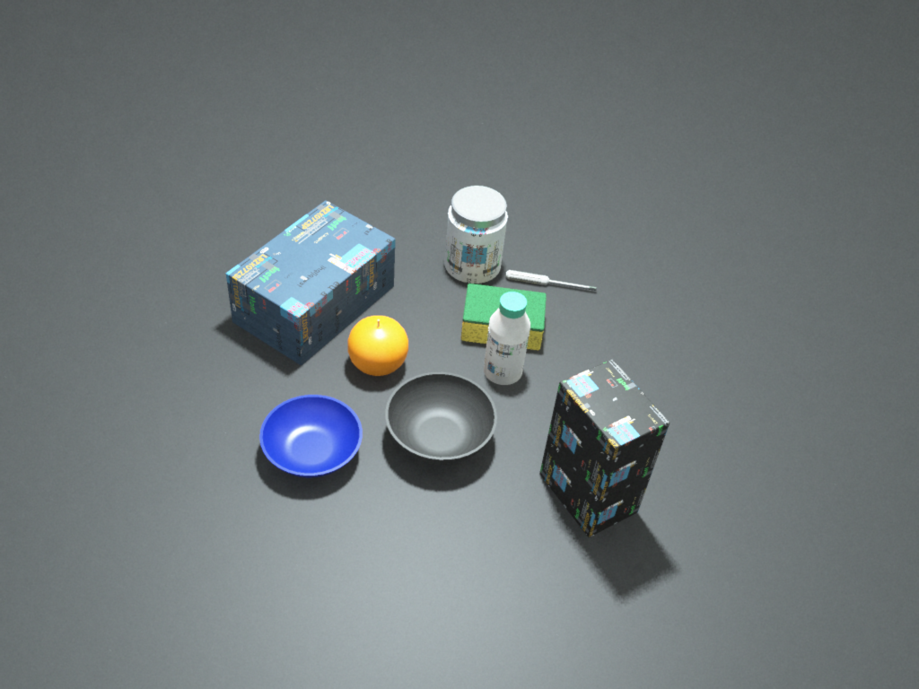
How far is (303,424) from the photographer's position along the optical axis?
1.143m

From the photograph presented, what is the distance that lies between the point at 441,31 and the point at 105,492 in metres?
1.026

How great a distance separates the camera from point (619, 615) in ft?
3.331

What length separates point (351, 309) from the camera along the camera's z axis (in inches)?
48.97

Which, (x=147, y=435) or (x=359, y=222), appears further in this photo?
(x=359, y=222)

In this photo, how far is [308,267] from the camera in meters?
1.204

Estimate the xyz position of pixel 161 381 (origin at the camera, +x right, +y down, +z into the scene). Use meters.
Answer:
(-0.347, 0.043, 1.178)

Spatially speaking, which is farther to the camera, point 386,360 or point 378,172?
point 378,172

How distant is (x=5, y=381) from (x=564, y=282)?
0.690 metres

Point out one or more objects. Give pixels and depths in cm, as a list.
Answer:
- bowl [310,435]: 113.6 cm

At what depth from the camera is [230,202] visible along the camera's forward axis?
1.403 meters

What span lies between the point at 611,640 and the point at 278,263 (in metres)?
0.571

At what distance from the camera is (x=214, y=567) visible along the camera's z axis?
1.021 metres

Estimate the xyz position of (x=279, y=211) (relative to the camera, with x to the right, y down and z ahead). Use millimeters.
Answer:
(-248, -184, 1397)

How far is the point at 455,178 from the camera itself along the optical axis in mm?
1474

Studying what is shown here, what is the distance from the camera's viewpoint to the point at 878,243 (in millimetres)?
1440

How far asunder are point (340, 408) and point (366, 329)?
98mm

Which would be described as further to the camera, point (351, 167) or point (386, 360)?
point (351, 167)
